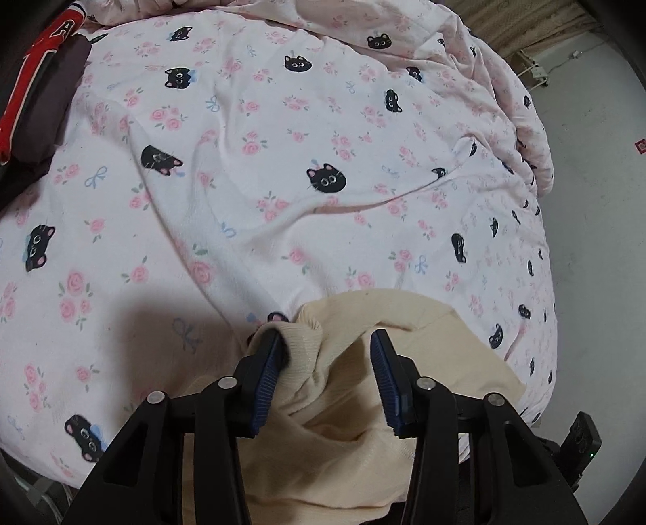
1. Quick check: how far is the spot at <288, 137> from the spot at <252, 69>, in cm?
10.1cm
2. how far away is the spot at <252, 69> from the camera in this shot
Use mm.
175mm
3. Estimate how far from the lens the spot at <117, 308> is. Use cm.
9.5cm
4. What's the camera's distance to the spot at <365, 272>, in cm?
17.0cm
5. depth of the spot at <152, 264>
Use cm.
11.0cm
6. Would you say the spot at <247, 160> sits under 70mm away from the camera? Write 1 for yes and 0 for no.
0
